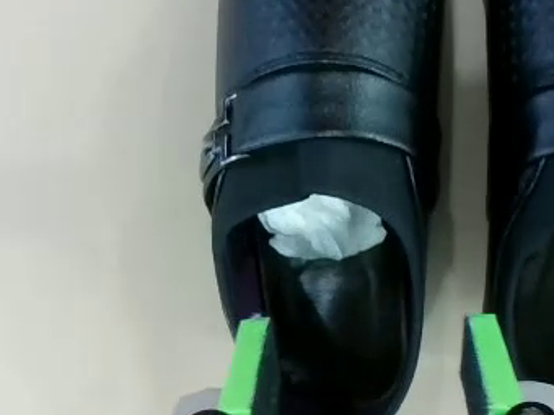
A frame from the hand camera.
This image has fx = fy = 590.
- nearer to lens (the dress shoe @ (329, 25) / the spot at pixel (253, 384)): The spot at pixel (253, 384).
- the spot at pixel (442, 290) distance from viewpoint: 0.268m.
- depth to the spot at pixel (189, 353): 0.313m.
